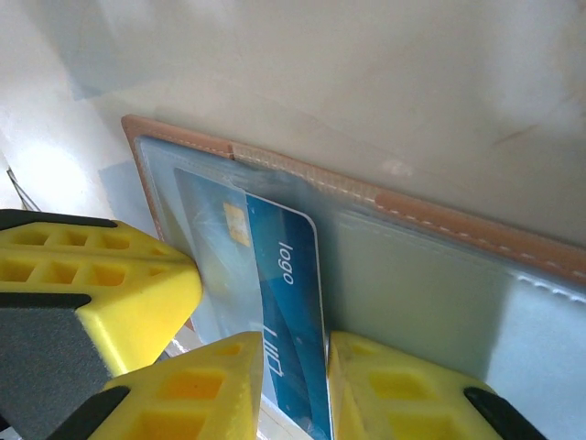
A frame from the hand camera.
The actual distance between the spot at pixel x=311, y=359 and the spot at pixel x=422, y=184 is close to six centimetres.
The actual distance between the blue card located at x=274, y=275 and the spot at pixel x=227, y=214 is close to two centimetres.
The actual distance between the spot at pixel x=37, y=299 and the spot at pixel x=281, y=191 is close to seven centimetres.
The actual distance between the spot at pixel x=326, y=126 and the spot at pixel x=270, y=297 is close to five centimetres.
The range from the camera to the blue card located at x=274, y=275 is nine centimetres.
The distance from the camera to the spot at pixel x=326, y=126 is seven centimetres.
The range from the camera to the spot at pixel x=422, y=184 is six centimetres.
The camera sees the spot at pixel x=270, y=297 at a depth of ten centimetres.
